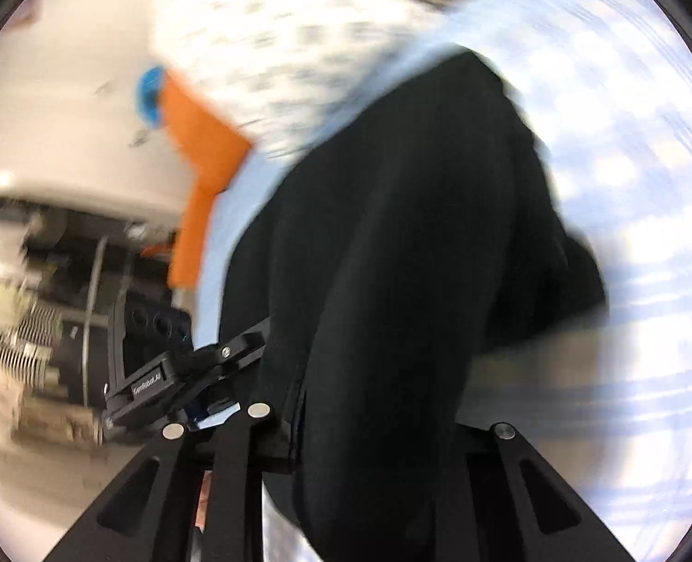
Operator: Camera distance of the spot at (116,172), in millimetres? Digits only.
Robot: 920
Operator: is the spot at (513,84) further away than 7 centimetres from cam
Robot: yes
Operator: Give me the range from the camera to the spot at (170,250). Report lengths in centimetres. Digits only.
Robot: 178.7
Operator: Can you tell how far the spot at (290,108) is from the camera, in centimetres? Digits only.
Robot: 36.3
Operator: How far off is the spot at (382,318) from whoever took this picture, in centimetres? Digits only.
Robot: 9.3
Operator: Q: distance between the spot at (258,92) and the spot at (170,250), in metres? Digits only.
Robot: 1.854
